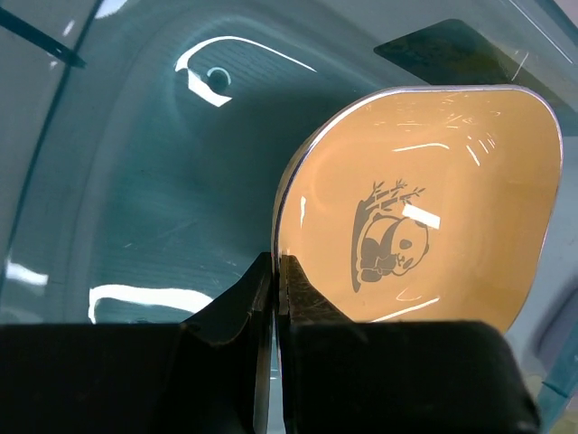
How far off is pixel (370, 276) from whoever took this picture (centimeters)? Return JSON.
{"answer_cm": 17.6}
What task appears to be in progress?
The gripper appears to be picking up a dish from a container or placing it inside.
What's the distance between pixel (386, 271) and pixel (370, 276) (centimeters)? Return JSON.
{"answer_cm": 0.9}
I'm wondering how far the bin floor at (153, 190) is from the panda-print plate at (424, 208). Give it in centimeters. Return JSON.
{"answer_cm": 12.8}
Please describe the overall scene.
A dark gripper is at the rim of a shallow orange dish decorated with a grey panda and a plant. The dish is over a translucent, bluish-green container, and bright reflections appear on the glossy surfaces.
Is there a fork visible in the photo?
No, there is not.
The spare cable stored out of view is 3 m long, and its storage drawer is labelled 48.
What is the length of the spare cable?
3 m
